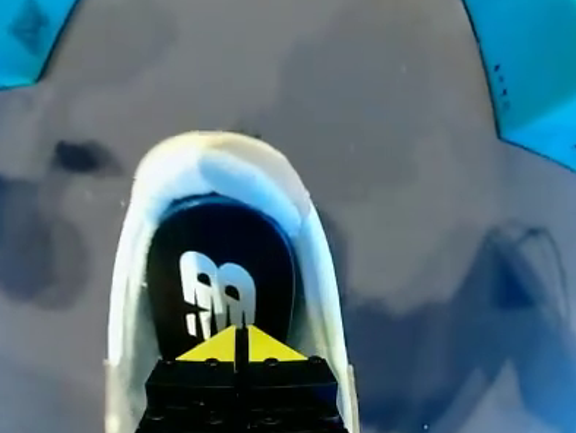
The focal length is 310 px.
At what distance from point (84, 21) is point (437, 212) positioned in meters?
0.340

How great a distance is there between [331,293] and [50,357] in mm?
215

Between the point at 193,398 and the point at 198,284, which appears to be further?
the point at 198,284

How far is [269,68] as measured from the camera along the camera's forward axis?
20.4 centimetres

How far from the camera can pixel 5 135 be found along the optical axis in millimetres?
174

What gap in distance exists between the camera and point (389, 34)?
0.725 feet

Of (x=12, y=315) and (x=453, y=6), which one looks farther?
(x=453, y=6)

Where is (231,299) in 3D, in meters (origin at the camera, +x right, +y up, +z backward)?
(-0.021, -0.031, -0.113)

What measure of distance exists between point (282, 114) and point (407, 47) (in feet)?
0.435

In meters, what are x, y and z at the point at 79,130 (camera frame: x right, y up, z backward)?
(-0.152, 0.065, -0.184)

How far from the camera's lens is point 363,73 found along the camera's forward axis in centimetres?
21.2

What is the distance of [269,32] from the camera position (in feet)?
0.683

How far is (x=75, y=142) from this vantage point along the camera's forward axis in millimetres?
182

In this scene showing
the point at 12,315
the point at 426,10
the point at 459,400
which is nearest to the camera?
the point at 12,315

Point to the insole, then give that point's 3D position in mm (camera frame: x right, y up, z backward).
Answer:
(220, 272), at (-24, -21, -109)

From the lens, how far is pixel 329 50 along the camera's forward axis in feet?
0.694

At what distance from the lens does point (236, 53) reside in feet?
0.666

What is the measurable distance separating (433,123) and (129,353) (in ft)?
0.800
